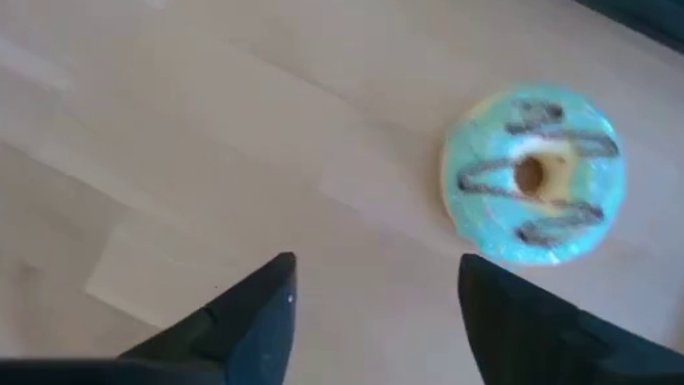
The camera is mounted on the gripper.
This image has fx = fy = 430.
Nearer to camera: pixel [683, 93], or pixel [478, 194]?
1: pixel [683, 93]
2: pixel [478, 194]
2: pixel [478, 194]
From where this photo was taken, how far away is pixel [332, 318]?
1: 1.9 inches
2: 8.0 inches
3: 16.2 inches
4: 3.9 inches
2: 8.0 inches
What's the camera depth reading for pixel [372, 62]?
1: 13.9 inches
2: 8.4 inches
2: 8.4 inches
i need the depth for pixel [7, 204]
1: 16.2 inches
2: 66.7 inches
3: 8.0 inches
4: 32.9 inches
3: 8.0 inches
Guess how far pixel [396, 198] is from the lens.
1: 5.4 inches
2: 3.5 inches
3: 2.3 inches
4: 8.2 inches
4: 8.2 inches
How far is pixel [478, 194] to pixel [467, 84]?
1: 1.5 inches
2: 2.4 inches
2: 2.4 inches
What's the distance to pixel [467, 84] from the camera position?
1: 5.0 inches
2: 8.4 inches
2: 8.4 inches
